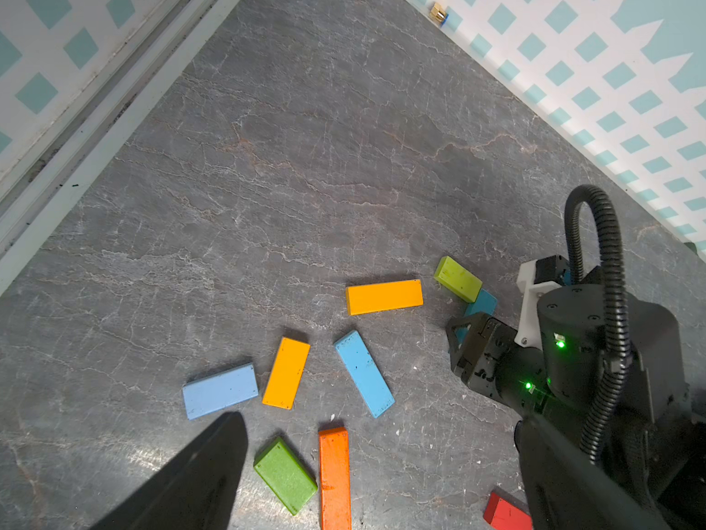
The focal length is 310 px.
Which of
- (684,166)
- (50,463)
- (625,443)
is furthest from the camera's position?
(684,166)

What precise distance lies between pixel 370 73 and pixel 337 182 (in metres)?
0.150

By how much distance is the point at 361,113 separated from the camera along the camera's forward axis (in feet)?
1.258

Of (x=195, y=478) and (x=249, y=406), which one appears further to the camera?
(x=249, y=406)

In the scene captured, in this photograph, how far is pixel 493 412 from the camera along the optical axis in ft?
1.257

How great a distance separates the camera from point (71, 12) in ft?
0.980

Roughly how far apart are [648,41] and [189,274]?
0.614m

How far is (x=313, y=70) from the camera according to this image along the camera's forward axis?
37.3 cm

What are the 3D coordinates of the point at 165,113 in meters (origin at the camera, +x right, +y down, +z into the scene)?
(-0.187, -0.144, 0.326)

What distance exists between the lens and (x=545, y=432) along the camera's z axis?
0.079m

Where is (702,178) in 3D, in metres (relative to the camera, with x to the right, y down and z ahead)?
(0.601, -0.139, 0.470)

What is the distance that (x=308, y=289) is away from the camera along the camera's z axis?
0.343m

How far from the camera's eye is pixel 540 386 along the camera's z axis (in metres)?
0.219

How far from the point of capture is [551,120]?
0.506m

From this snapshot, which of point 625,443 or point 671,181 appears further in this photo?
point 671,181

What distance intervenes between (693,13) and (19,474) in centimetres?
79.2

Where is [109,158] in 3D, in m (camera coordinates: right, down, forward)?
(-0.229, -0.095, 0.311)

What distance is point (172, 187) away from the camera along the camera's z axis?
0.320 m

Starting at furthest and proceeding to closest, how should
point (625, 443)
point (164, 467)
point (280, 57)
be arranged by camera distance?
1. point (280, 57)
2. point (625, 443)
3. point (164, 467)

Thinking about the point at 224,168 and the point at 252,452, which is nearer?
the point at 252,452

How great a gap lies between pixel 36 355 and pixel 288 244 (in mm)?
221

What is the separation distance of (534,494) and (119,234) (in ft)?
1.169

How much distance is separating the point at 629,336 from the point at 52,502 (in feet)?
1.385
